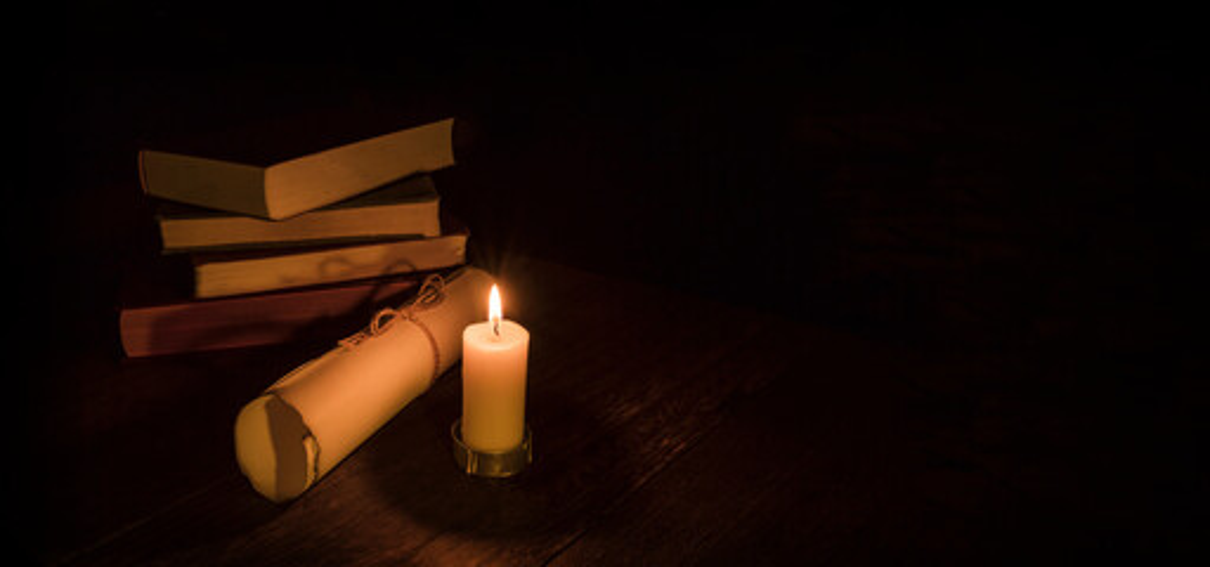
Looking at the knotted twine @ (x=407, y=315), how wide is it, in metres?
0.075 metres.

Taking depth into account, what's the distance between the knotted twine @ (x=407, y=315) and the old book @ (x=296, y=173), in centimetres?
12.8 centimetres.

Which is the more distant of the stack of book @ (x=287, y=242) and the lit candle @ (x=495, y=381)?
The stack of book.

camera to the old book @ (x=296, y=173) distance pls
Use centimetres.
65.3 centimetres.

